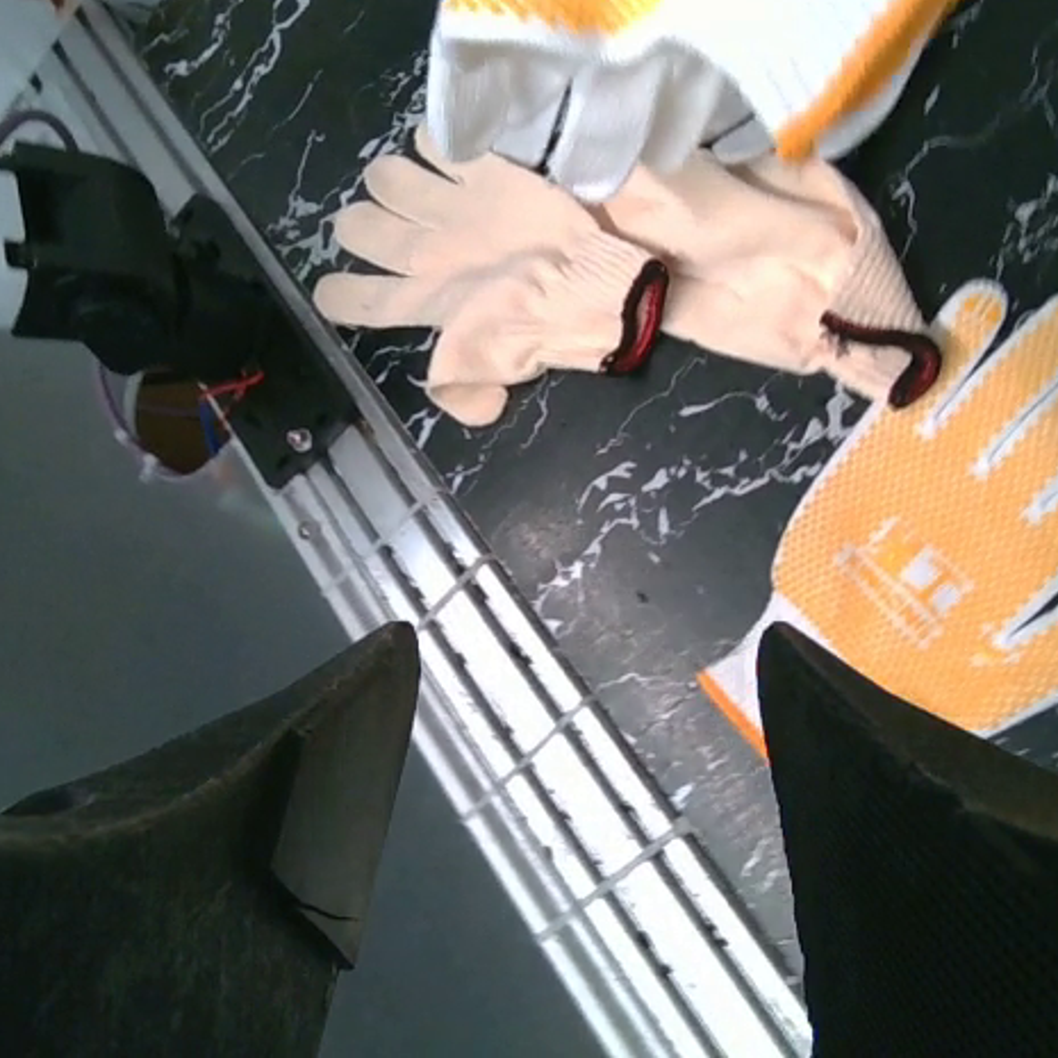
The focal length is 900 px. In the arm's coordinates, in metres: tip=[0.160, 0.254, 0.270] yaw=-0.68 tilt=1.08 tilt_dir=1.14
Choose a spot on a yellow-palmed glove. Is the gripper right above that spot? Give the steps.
Yellow-palmed glove: pixel (1011, 515)
Where the gripper would land: (839, 656)
Gap right in the image ≈ 0.071 m
Gap up in the image ≈ 0.056 m
Image right, in the arm's axes = (cos(yaw), sin(yaw)) = (cos(-0.68), sin(-0.68)) = (0.778, -0.629)
Image up, in the arm's axes = (-sin(yaw), cos(yaw)) = (0.629, 0.778)
Move = gap right × image right + gap up × image up = 0.071 × (0.778, -0.629) + 0.056 × (0.629, 0.778) = (0.090, -0.001) m
New position = tip + move = (0.160, 0.254) + (0.090, -0.001) = (0.250, 0.253) m
Length of the move = √(0.090² + (-0.001)²) = 0.090 m
Lined up (within 0.02 m)? 0.090 ≥ 0.02, so no
